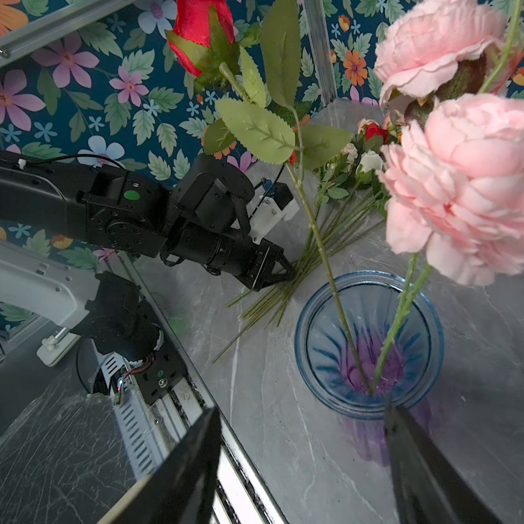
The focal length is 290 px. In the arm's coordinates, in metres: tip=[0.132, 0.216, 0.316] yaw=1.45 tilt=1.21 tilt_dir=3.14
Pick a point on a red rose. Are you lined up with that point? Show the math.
Red rose: pixel (199, 40)
Spot straight below the gripper: (380, 496)
Error right in the picture ≈ -0.063 m
Error up in the picture ≈ 0.240 m
Picture right, in the arm's axes = (cos(yaw), sin(yaw)) = (cos(1.45), sin(1.45)) = (0.121, 0.993)
Picture up, in the arm's axes = (-sin(yaw), cos(yaw)) = (-0.993, 0.121)
Move = error right × picture right + error up × picture up = -0.063 × (0.121, 0.993) + 0.240 × (-0.993, 0.121) = (-0.246, -0.034) m
Target = tip + move = (0.132, 0.216) + (-0.246, -0.034) = (-0.114, 0.182) m
Length of the move = √((-0.246)² + (-0.034)²) = 0.248 m
Lined up (within 0.02 m)? 0.248 ≥ 0.02, so no
